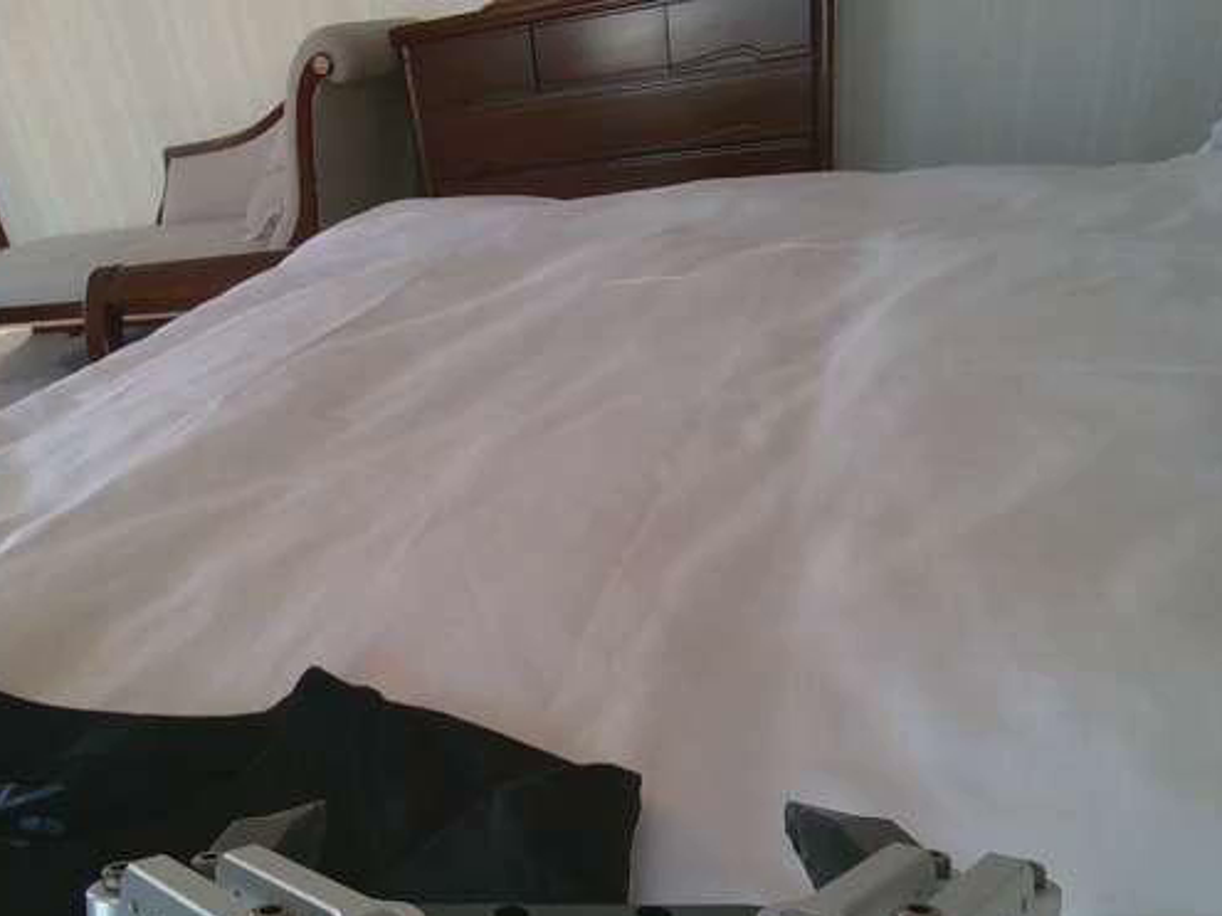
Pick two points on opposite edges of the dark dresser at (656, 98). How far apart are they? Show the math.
Physical size: about 112.8 cm
Edge pixels: (411, 98), (833, 98)
Apparent size = 833 - 411 = 422 px
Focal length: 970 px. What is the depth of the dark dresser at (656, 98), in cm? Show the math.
Distance = focal length * physical size / apparent size = 970 * 112.8 / 422 = 259.3 cm
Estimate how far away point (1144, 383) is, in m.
0.45
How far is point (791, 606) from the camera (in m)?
0.36
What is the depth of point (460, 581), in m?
0.41
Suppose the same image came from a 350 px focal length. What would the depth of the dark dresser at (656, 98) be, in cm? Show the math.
Distance = focal length * physical size / apparent size = 350 * 112.8 / 422 = 93.6 cm
